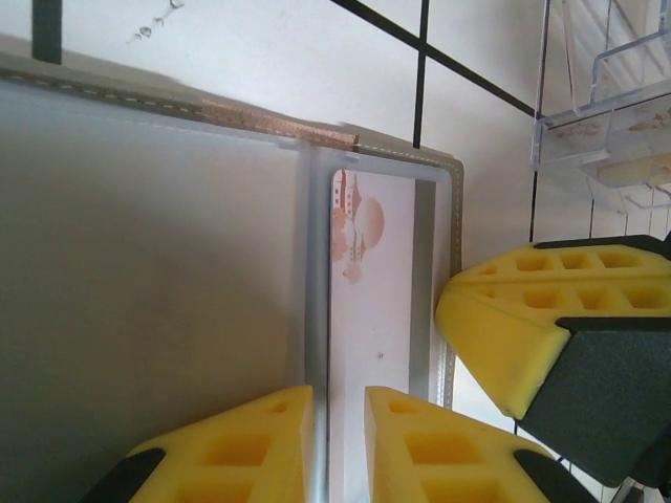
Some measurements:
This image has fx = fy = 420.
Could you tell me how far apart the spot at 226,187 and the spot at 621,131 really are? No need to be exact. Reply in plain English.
20 centimetres or so.
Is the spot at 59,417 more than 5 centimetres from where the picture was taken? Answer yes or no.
Yes
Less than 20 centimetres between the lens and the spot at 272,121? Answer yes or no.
Yes
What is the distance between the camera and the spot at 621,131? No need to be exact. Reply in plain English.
Roughly 20 centimetres.
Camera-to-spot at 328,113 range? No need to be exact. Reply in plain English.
The depth is 11 centimetres.
